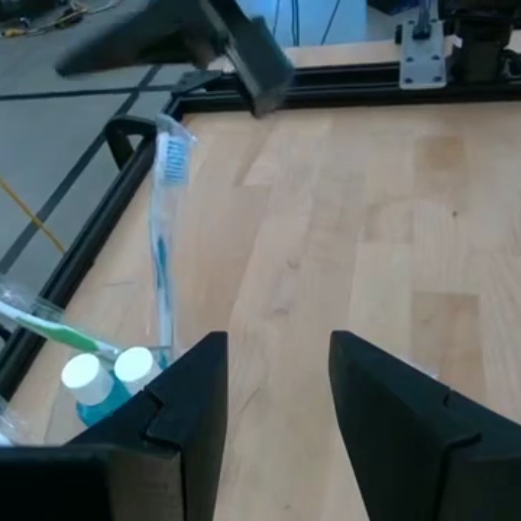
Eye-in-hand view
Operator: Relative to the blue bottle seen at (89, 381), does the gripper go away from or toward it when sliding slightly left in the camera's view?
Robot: toward
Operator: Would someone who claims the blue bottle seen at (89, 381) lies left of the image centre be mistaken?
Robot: no
